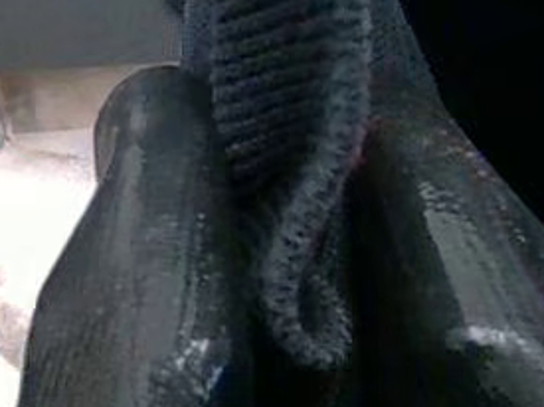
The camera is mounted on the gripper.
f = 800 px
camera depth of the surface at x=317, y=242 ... 7 centimetres
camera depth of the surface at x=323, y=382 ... 7 centimetres
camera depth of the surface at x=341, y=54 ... 6 centimetres
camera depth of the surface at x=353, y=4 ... 6 centimetres
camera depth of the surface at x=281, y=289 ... 6 centimetres
